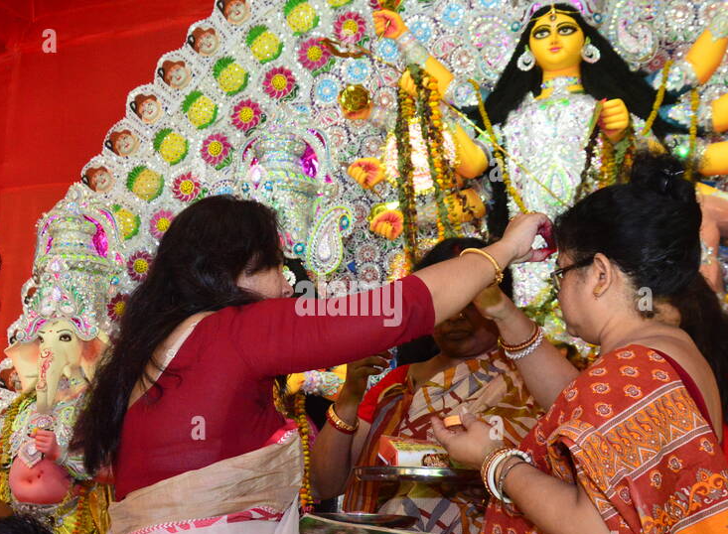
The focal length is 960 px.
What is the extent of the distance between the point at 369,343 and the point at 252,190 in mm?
2613

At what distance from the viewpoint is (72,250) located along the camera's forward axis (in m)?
4.23

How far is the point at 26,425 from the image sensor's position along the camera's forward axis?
3.87 metres

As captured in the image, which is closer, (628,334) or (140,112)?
(628,334)

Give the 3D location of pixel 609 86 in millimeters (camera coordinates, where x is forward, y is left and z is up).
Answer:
(3696, -925, 676)

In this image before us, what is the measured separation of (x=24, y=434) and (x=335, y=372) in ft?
4.32

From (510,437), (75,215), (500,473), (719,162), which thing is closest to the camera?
(500,473)

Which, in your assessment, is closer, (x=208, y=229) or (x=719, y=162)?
(x=208, y=229)

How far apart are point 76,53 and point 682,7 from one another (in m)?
3.12

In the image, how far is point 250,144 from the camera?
426cm

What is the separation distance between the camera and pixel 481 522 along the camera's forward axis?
250 centimetres

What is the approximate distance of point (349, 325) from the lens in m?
1.59

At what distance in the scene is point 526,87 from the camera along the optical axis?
149 inches

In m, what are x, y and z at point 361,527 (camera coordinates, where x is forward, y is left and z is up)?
(1.74, 0.01, -0.48)

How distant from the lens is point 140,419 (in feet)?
5.56

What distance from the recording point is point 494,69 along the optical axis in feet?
13.1

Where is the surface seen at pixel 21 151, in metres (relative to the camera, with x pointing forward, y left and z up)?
(5.19, 1.85, 0.62)

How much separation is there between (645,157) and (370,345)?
73cm

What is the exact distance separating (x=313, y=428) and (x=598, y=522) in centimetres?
198

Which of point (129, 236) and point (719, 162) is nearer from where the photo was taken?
point (719, 162)

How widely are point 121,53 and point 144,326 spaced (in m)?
3.60

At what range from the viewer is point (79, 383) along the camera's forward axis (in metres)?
3.92

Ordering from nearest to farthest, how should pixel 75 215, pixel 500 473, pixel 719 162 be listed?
pixel 500 473
pixel 719 162
pixel 75 215
